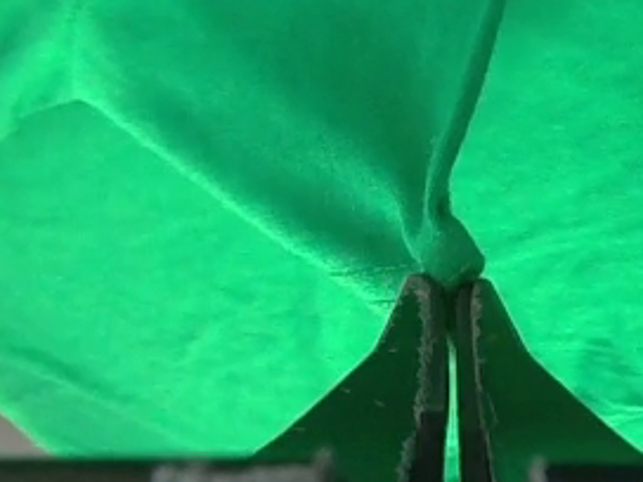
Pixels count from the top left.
<question>Is pixel 313,334 nearer than 74 cm to the camera or not? (yes/no)</question>
<answer>Yes</answer>
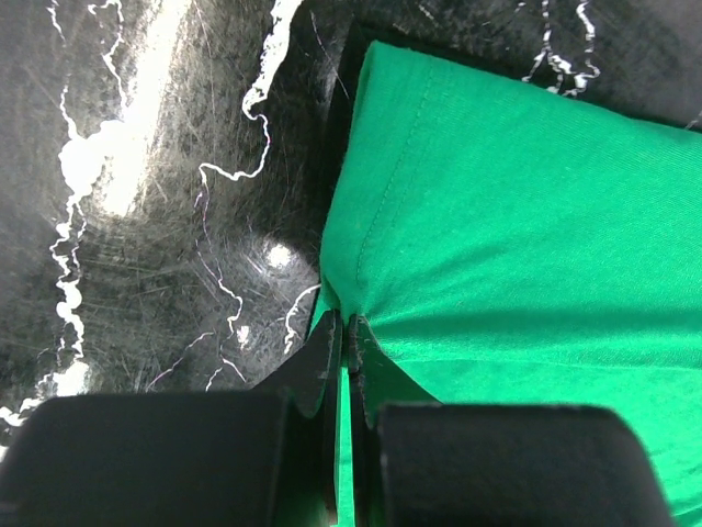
<question>Is pixel 206,445 nearer than 2 cm to the camera or not? (yes/no)</question>
<answer>No</answer>
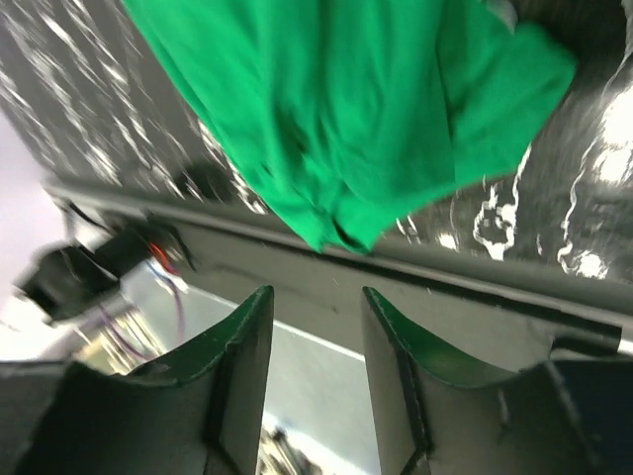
<question>Is pixel 502,315 nearer than 20 cm to the camera or not? (yes/no)</question>
<answer>No</answer>
